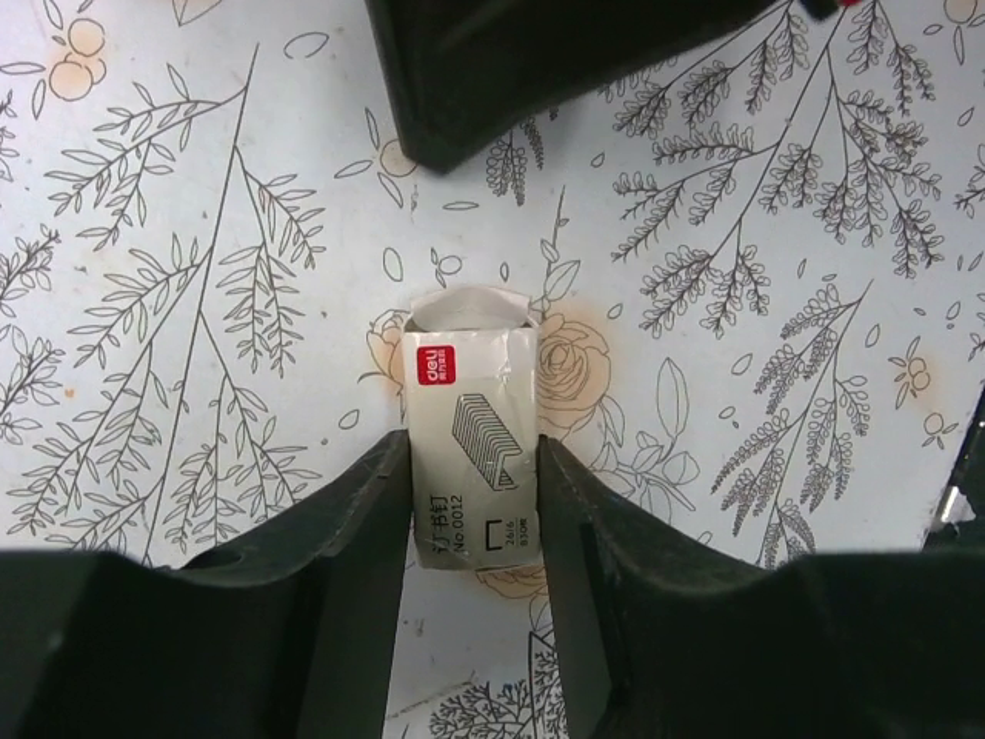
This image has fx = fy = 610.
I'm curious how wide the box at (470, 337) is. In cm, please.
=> 2.8 cm
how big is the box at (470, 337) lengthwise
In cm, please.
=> 6.3 cm
